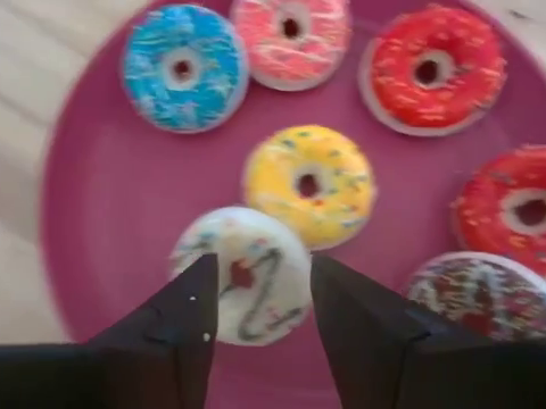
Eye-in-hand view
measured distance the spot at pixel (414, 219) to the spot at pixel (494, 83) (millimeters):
56
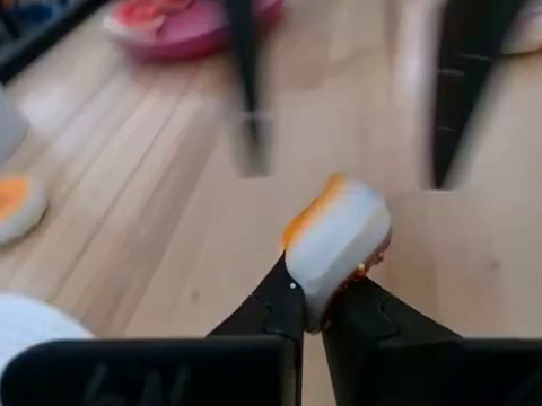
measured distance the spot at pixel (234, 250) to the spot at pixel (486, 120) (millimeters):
166
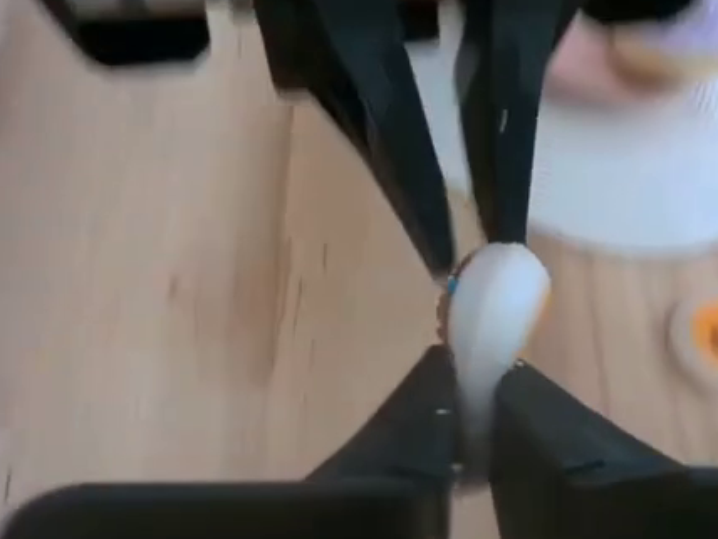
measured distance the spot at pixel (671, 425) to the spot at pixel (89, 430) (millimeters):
260
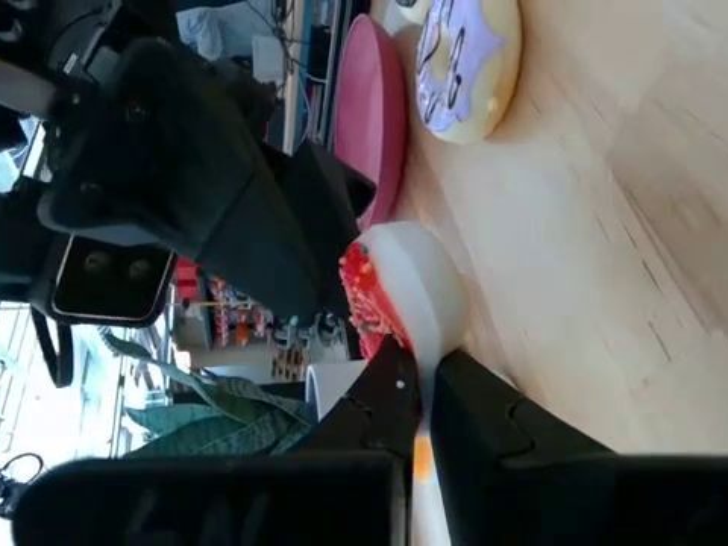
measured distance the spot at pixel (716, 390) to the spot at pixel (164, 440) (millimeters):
371
